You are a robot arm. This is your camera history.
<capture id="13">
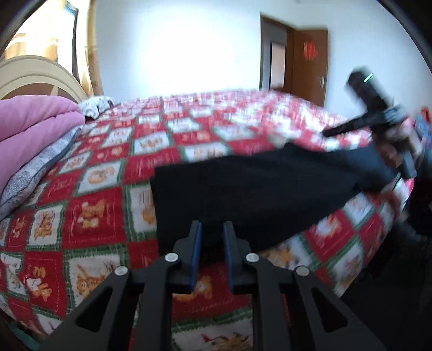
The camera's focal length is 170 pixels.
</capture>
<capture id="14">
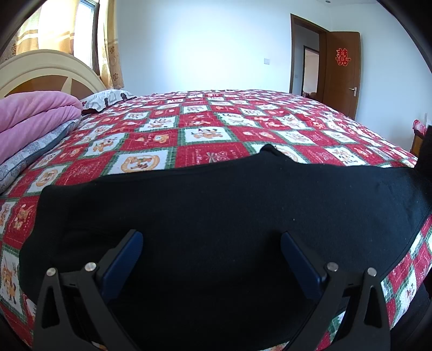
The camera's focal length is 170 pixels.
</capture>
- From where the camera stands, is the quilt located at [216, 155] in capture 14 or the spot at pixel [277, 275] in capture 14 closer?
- The nearer one is the spot at pixel [277, 275] in capture 14.
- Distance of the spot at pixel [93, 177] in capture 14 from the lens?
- The spot at pixel [93, 177] in capture 14 sits about 17.1 cm away.
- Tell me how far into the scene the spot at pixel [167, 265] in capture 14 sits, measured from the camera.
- Its depth is about 9.3 cm.
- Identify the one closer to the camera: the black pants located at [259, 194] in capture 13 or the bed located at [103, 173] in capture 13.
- It looks like the black pants is nearer.
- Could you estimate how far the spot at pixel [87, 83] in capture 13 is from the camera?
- 102.9 cm.
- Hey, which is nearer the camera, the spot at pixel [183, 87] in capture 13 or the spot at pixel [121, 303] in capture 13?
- Pretty sure it's the spot at pixel [121, 303] in capture 13.
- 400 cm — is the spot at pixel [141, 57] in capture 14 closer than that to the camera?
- Yep.
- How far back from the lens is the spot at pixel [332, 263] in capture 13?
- It's roughly 14.0 cm from the lens.
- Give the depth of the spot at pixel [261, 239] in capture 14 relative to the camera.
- Around 10.6 cm.
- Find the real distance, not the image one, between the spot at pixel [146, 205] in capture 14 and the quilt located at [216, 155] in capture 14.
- Looks like 12.1 cm.
